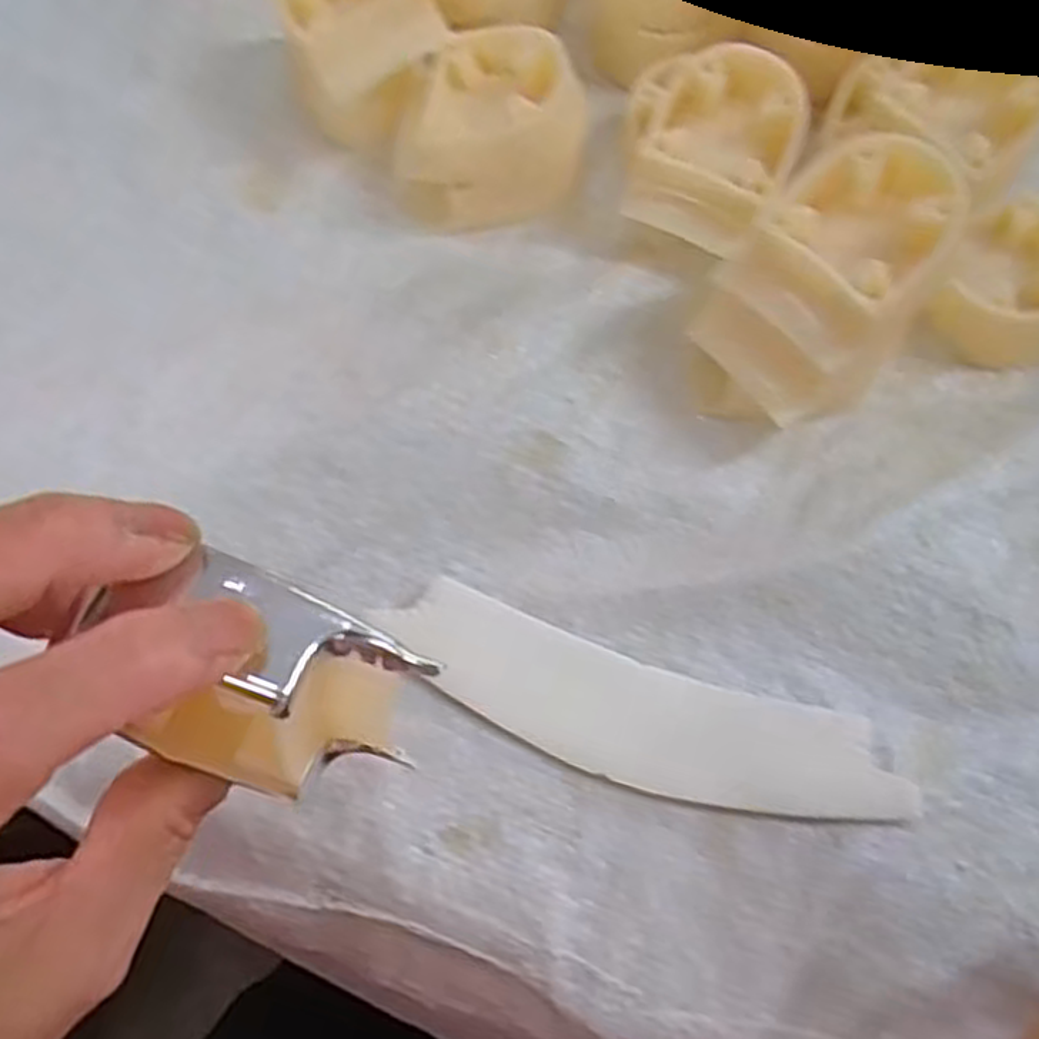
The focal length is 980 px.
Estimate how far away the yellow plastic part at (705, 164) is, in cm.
32.3
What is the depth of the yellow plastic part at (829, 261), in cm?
29.0
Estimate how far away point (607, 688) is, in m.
0.28
